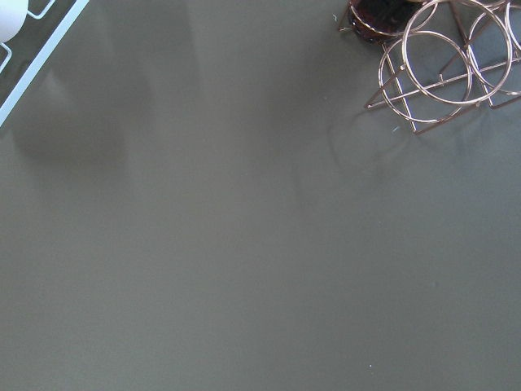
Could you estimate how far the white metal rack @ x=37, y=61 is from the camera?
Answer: That's 0.402 metres.
